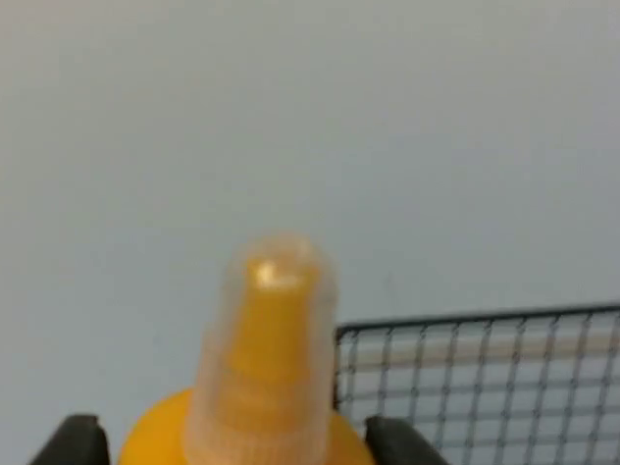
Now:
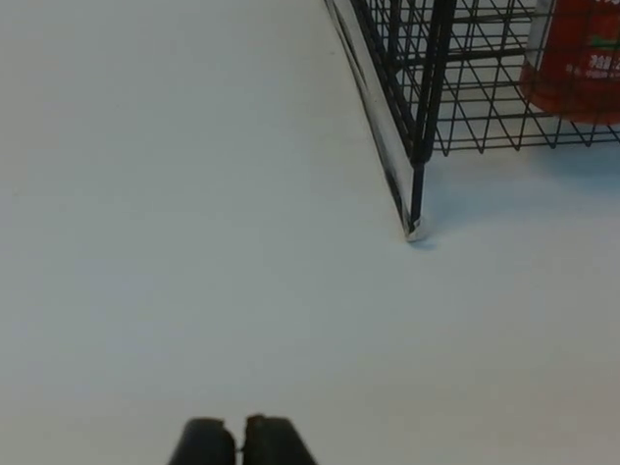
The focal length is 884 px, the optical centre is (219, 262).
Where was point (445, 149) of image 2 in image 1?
out of view
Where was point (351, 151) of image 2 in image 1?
out of view
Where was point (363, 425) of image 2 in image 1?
out of view
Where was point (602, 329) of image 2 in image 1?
out of view
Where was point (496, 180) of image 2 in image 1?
out of view
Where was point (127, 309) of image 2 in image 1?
out of view
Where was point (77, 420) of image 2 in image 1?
out of view
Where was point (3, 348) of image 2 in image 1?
out of view
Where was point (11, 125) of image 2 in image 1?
out of view
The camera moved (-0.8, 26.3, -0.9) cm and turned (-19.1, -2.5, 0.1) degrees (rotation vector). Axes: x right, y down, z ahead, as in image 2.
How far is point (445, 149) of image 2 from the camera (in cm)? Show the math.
Same point in image 1: out of view, so can't triangulate
Depth ≈ 40.3 cm
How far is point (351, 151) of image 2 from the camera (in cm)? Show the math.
Same point in image 1: out of view, so can't triangulate
Depth ≈ 40.8 cm
